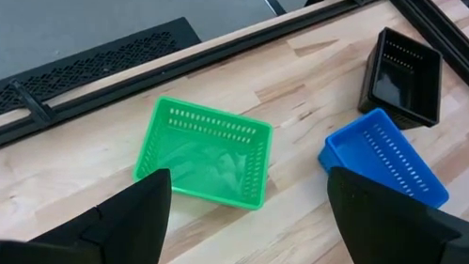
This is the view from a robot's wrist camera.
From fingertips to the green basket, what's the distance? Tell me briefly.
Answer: The Euclidean distance from the gripper fingertips to the green basket is 32.6 cm.
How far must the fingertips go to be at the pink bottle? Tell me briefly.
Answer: I can't find the pink bottle in this picture.
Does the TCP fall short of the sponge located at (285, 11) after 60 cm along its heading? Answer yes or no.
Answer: I can't find the sponge in this picture.
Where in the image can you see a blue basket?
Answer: (384, 160)
